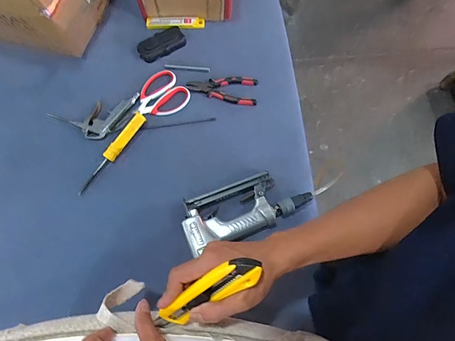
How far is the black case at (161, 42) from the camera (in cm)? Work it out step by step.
Edges: (139, 55), (184, 34)
Physical span across the line of sight ≈ 11.2 cm
Apparent span = √((184 - 139)² + (55 - 34)²) = 50 px
Focal length ≈ 310 px
Distance from the camera = focal length · physical span / apparent span = 310 · 11.2 / 50 = 69.4 cm
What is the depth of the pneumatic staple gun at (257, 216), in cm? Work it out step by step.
Edges: (186, 241), (312, 193)
Physical span across the line of sight ≈ 25.7 cm
Apparent span = √((312 - 186)² + (241 - 193)²) = 135 px
Distance from the camera = focal length · physical span / apparent span = 310 · 25.7 / 135 = 59.0 cm
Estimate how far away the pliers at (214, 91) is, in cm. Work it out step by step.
Edges: (185, 85), (256, 104)
Physical span across the line of sight ≈ 16.1 cm
Apparent span = √((256 - 185)² + (104 - 85)²) = 73 px
Distance from the camera = focal length · physical span / apparent span = 310 · 16.1 / 73 = 68.4 cm
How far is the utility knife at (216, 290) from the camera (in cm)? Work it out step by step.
Edges: (158, 320), (261, 262)
Physical span across the line of sight ≈ 12.8 cm
Apparent span = √((261 - 158)² + (320 - 262)²) = 118 px
Distance from the camera = focal length · physical span / apparent span = 310 · 12.8 / 118 = 33.6 cm
